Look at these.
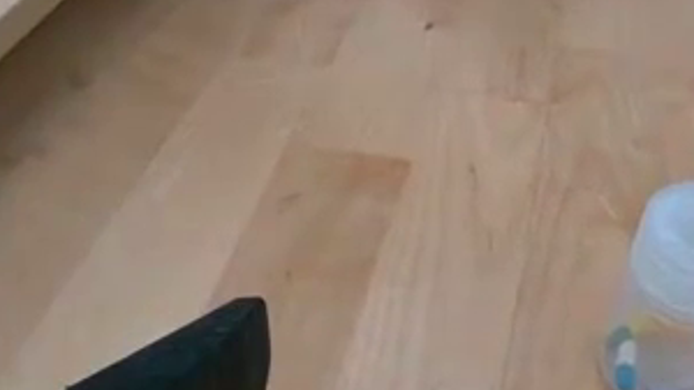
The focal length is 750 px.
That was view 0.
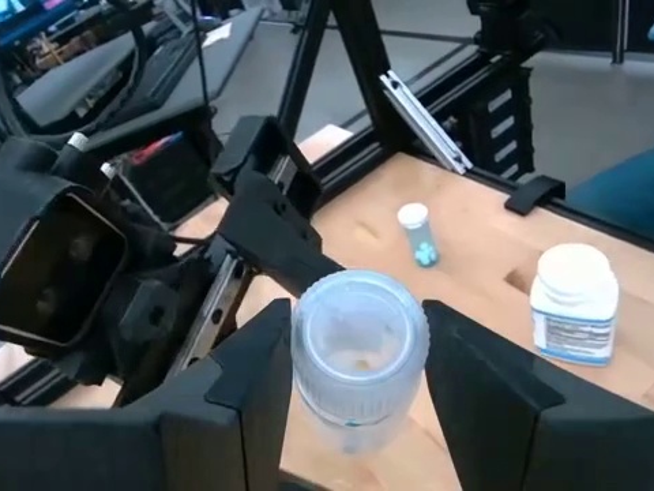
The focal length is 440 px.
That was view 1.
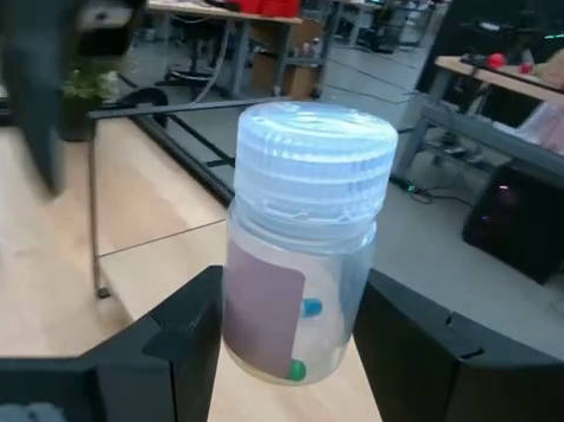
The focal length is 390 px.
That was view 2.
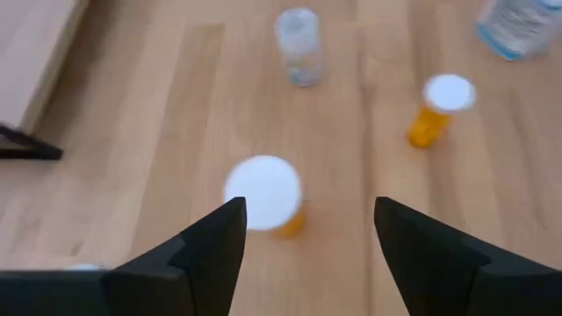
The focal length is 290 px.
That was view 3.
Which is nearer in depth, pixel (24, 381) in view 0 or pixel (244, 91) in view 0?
Pixel (24, 381) in view 0
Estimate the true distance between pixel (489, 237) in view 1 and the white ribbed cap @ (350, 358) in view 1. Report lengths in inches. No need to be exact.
15 in
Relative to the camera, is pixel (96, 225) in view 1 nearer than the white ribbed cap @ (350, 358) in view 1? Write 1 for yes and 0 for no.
0
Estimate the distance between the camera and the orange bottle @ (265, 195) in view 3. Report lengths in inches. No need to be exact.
6 in
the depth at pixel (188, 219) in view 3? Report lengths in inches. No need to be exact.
9 in
